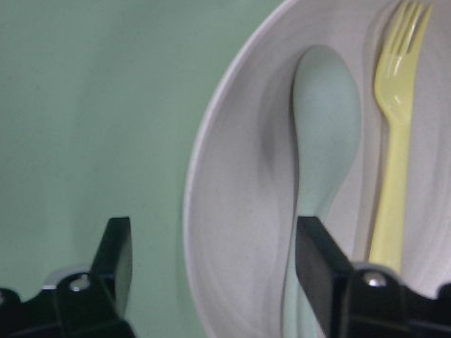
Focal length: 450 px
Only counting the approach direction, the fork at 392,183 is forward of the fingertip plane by 2.7 in.
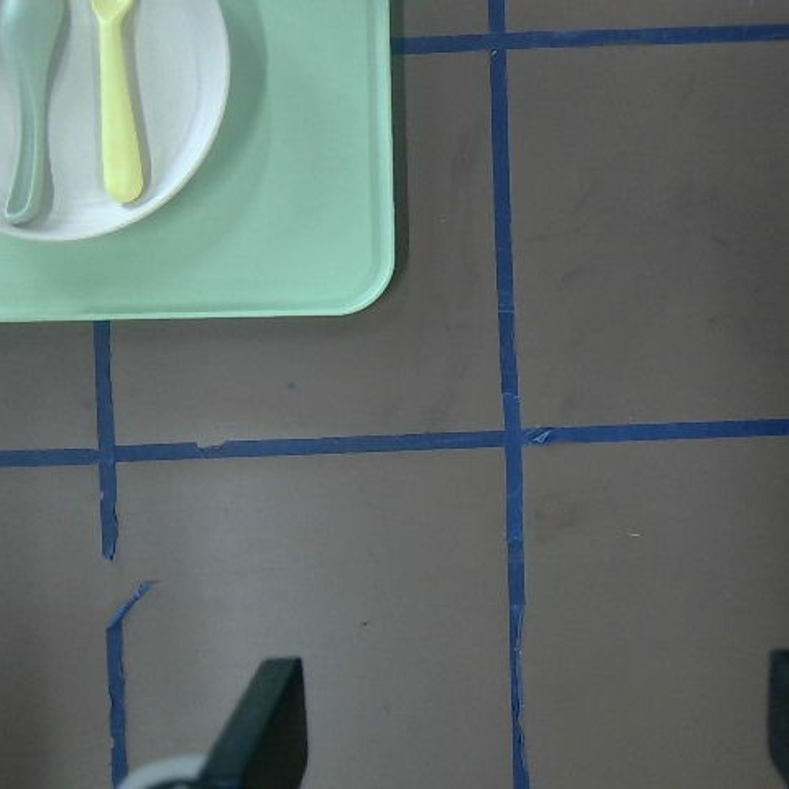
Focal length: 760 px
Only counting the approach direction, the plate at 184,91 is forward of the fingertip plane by 12.3 in.
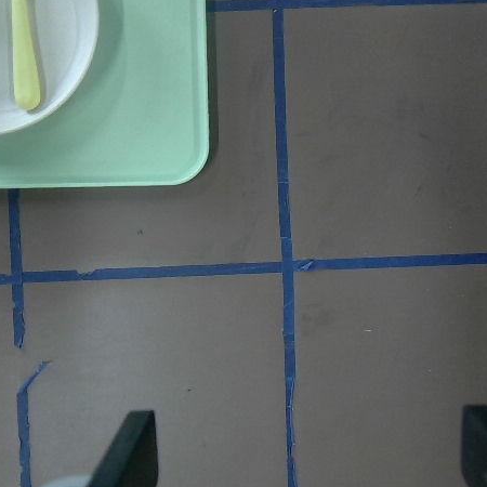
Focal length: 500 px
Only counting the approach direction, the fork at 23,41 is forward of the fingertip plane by 11.7 in.
